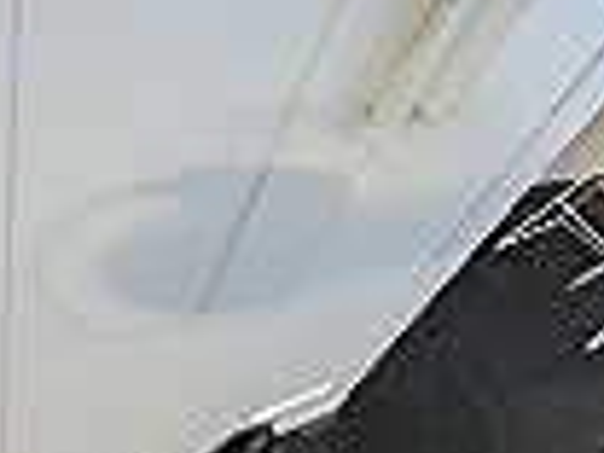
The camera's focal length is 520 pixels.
In this image, the depth of the surface at (543, 113) is roughly 0.62 m.
Depth comparison of the surface at (490, 421) and the surface at (95, 304): the farther is the surface at (490, 421).
Depth-wise, of the surface at (113, 124) and the surface at (490, 275), the nearer is the surface at (113, 124).
The scene depth at the surface at (432, 415) is 1.35 m.
The direct distance between the surface at (525, 322) and the surface at (432, 415) works out to 0.61 m.
The estimated depth of the surface at (525, 322) from the camera is 1.75 m.
